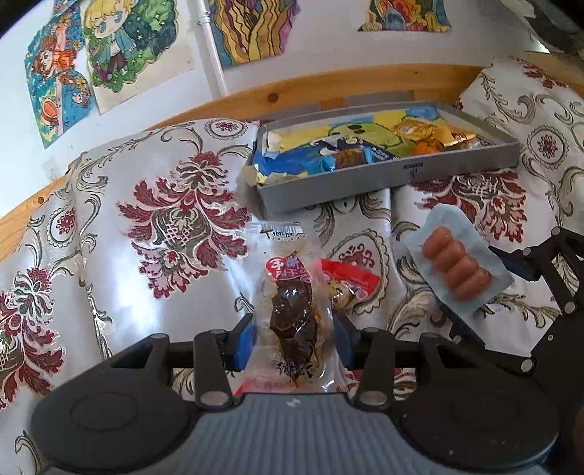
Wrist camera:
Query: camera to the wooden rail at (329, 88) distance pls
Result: 42.4 cm.
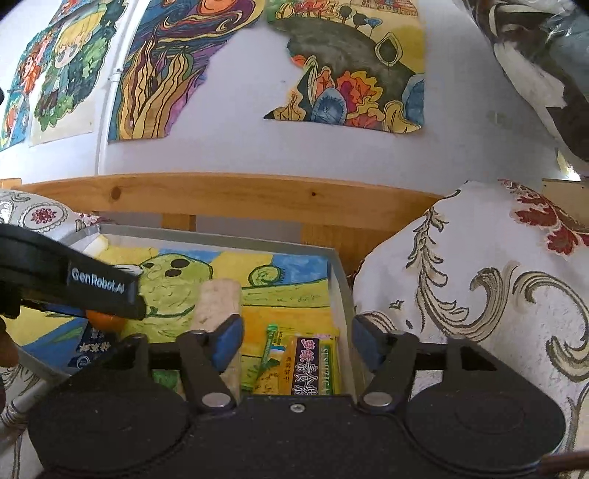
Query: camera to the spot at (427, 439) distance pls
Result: 4.0 cm.
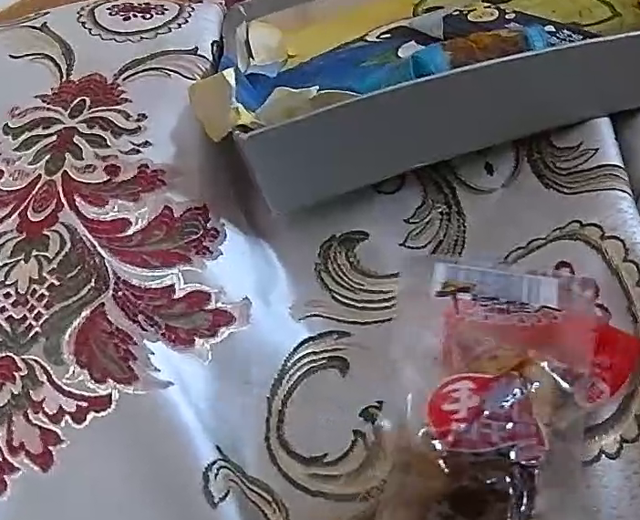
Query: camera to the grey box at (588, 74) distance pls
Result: 23.5 cm.
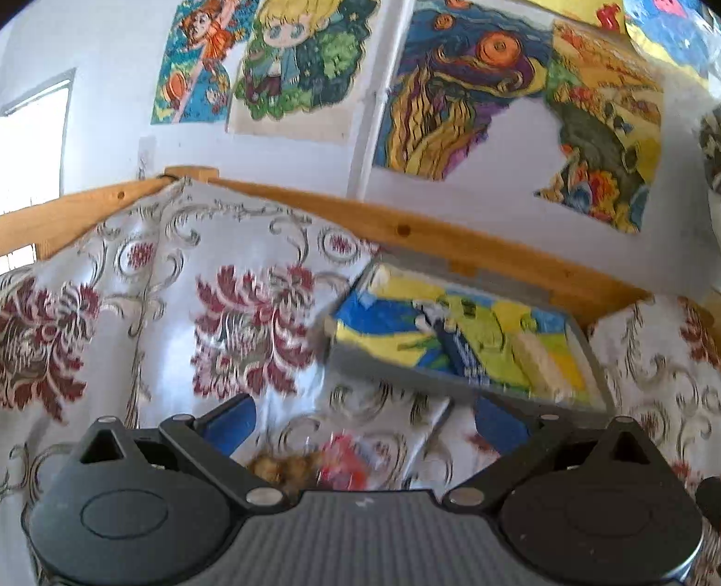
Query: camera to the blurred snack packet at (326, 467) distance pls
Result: 27.2 cm.
